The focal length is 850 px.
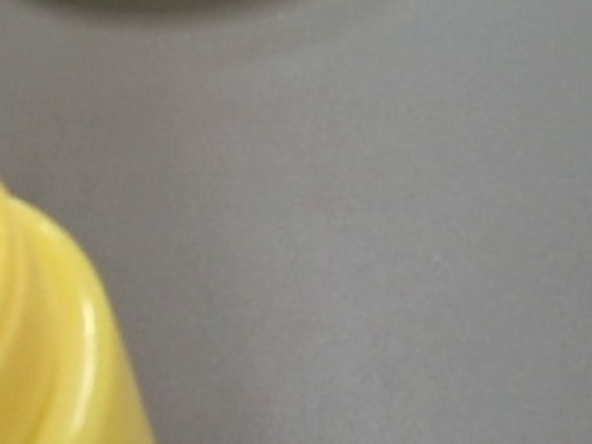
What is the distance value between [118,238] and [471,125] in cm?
11.8

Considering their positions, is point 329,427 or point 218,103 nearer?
point 329,427

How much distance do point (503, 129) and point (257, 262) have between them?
92 millimetres

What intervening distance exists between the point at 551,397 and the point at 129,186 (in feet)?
0.45

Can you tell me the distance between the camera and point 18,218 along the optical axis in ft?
0.23

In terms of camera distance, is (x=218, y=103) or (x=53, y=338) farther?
(x=218, y=103)

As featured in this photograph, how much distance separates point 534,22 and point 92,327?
27.5cm

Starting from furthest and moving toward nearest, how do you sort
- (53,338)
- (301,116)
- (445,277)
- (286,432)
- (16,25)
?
(16,25) → (301,116) → (445,277) → (286,432) → (53,338)

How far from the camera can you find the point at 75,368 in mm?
64

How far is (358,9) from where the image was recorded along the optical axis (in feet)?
1.05

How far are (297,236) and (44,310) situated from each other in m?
0.19

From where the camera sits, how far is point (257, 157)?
0.27 metres

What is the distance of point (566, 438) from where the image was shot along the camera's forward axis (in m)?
0.21

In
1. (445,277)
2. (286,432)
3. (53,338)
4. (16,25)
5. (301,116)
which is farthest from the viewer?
(16,25)

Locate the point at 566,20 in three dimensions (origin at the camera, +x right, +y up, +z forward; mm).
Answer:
(93, 70, 313)

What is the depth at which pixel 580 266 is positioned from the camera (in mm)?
244

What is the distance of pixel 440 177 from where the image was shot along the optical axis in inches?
10.47

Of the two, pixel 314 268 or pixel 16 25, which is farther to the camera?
pixel 16 25

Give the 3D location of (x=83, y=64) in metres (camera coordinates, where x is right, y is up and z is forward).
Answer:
(-0.078, 0.058, 0.303)

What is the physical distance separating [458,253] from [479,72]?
78 millimetres

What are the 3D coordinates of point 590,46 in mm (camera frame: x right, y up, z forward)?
(98, 58, 303)

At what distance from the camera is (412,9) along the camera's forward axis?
319 mm

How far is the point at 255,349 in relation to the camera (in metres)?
0.23
